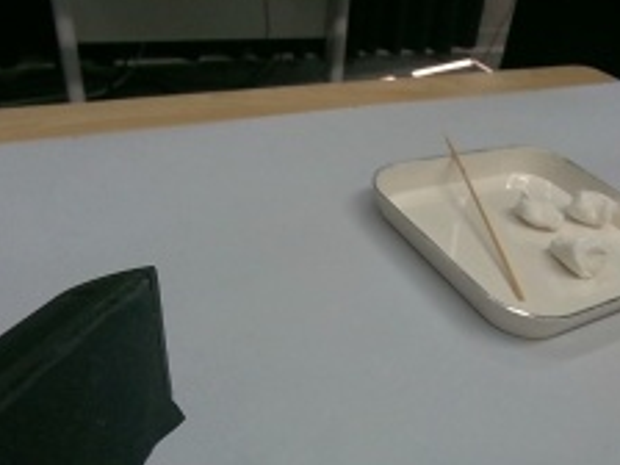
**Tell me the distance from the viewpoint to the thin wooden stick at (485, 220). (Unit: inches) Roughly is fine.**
14

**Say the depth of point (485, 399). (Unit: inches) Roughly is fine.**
9

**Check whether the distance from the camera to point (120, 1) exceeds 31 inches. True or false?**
true

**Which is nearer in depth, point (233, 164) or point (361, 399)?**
point (361, 399)

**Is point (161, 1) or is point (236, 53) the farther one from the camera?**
point (236, 53)

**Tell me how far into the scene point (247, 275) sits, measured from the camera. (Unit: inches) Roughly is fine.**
12

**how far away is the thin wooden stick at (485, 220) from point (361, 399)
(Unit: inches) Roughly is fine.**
6

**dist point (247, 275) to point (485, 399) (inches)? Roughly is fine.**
5

